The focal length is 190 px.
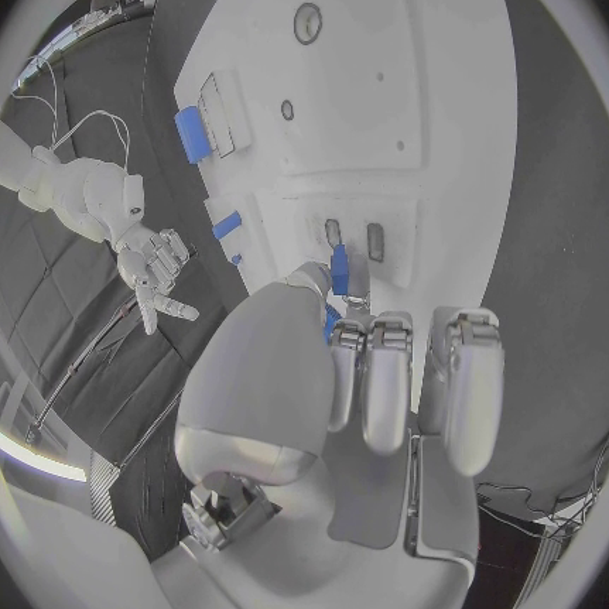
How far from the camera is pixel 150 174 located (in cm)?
78.2

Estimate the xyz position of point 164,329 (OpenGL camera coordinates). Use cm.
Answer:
(-88.3, -13.5, -102.9)

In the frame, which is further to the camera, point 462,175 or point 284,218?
point 284,218

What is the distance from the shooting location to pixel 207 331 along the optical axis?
4.149 ft

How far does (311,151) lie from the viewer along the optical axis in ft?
0.396

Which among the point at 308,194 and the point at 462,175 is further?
the point at 308,194

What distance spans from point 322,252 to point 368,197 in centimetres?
6.5

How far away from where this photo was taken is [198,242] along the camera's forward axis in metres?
0.583

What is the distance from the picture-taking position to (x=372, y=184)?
11.2 cm

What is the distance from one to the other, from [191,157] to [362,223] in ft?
0.782

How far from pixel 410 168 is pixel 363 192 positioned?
0.128 feet

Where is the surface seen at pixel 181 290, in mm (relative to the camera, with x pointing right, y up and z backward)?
(-783, 67, -1082)

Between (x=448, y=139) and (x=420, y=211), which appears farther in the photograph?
(x=420, y=211)

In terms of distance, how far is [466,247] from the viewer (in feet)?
0.290

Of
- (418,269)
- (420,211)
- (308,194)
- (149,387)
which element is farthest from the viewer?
(149,387)

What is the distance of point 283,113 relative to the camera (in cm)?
11.5

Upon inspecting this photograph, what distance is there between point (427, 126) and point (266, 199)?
0.547 feet

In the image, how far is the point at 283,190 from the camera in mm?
172

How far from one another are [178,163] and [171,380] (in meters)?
1.139

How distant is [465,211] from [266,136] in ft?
0.536

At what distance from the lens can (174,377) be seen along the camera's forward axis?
1091 millimetres

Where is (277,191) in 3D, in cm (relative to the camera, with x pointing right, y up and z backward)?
(-2.7, 9.0, -17.9)

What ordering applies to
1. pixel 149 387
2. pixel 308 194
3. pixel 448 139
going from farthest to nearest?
pixel 149 387 > pixel 308 194 > pixel 448 139
